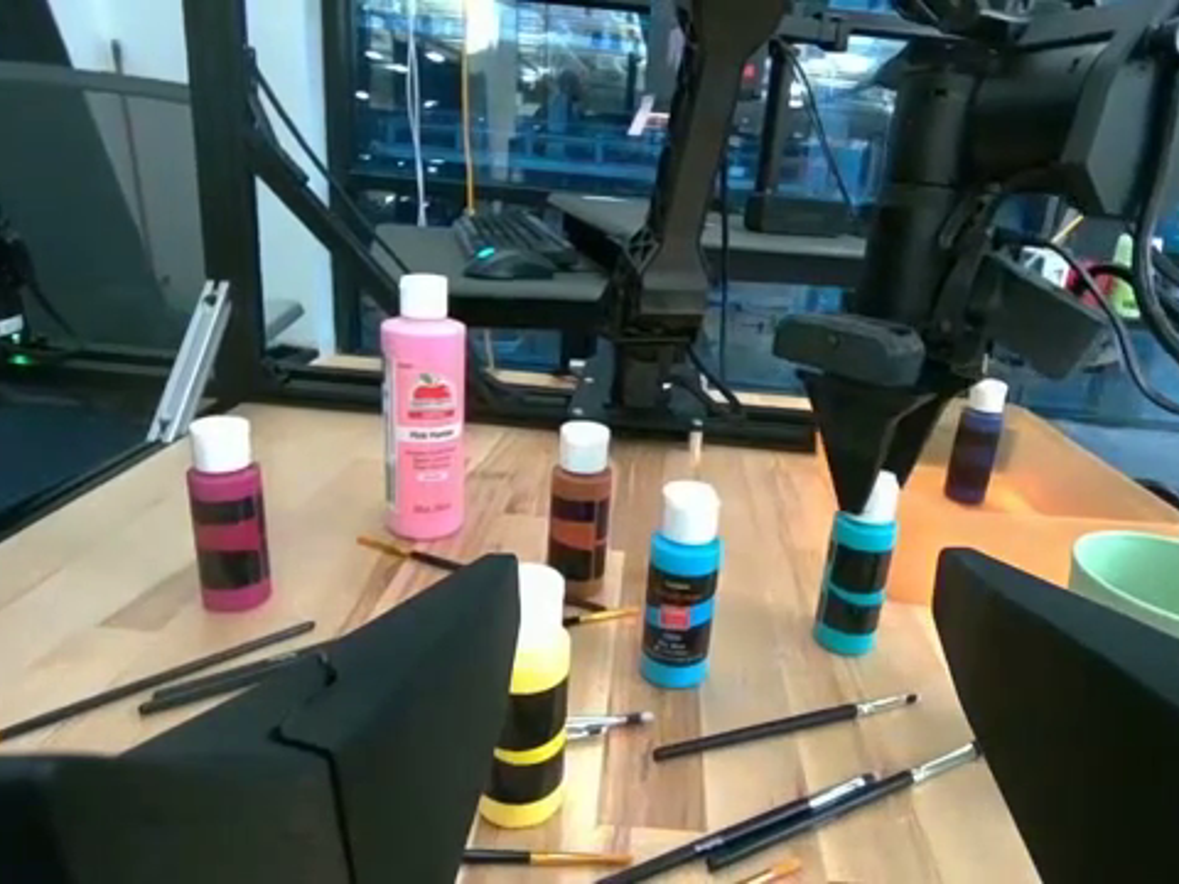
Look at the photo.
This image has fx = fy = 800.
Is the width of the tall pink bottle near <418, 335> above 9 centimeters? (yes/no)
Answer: no
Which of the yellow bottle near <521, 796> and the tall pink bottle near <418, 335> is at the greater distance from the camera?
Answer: the tall pink bottle
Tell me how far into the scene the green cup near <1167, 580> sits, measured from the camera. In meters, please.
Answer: 0.349 meters
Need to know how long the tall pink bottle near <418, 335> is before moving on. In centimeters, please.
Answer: 16.4 centimeters
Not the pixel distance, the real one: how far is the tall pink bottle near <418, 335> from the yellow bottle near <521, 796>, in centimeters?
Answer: 27.3 centimeters
